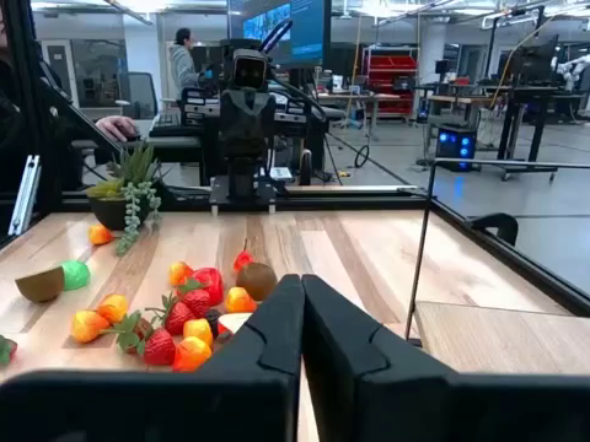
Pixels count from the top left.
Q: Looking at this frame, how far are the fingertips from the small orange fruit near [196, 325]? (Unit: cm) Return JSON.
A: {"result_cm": 28.0}
